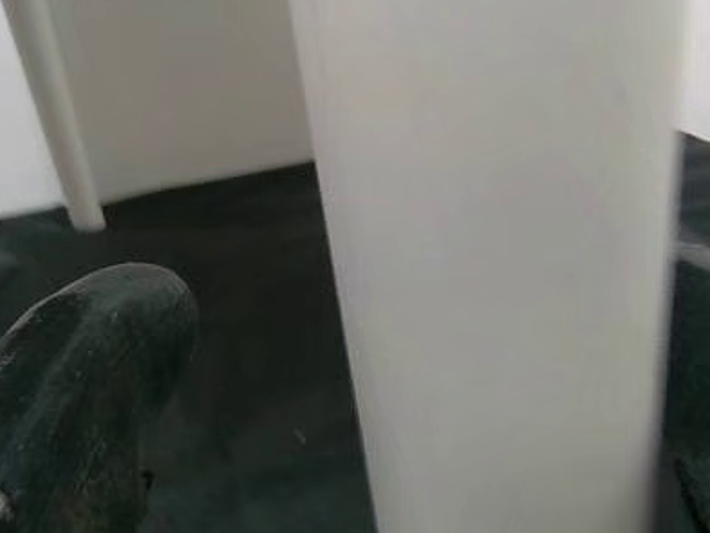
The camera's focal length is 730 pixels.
Input: how about the spot at pixel (x=84, y=530), is it farther than 10 cm from the camera
Output: No
Input: Work out how far the spot at pixel (x=611, y=243) is from the camera's viewpoint. Give it in centimeters. Roughly is fine.
Output: 7 cm
Input: Depth of the spot at pixel (x=598, y=454) from the viewer? Give it in centimeters. Roughly is fine.
Output: 7 cm
Input: Estimate the distance from the camera to the spot at pixel (x=524, y=94). Give it in centimeters. Roughly is fine.
Output: 7 cm
Input: Need depth of the spot at pixel (x=501, y=340) from the camera. Give it in centimeters. Roughly is fine.
Output: 8 cm
Input: What's the range from the camera to the spot at pixel (x=635, y=317)? Give it in centimeters. Roughly is fine.
Output: 7 cm
